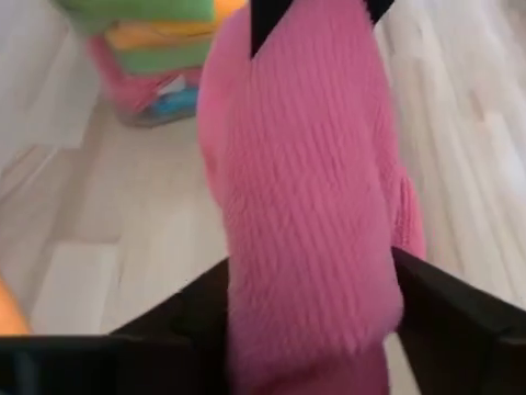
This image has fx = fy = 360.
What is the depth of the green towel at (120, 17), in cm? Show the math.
True size ≈ 8.2 cm
Endpoints: (69, 17), (214, 17)
Size in the image = 214 - 69 = 145 px
Distance from the camera = focal length × true size / size in the image = 360 × 8.2 / 145 = 20.4 cm
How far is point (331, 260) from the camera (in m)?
0.07
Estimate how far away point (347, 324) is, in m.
0.07
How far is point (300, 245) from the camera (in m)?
0.07
